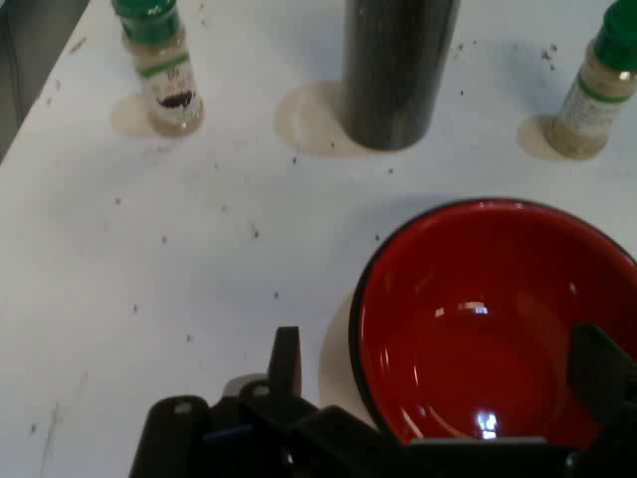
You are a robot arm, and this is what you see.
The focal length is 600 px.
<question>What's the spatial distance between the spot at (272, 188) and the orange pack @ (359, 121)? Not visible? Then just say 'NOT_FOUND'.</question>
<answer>NOT_FOUND</answer>
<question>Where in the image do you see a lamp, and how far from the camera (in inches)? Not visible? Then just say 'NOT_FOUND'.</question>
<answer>NOT_FOUND</answer>
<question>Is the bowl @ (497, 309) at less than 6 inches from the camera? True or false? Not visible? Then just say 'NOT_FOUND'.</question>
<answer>false</answer>
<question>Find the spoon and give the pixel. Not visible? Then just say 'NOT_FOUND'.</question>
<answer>NOT_FOUND</answer>
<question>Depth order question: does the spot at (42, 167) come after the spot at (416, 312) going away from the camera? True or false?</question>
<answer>true</answer>
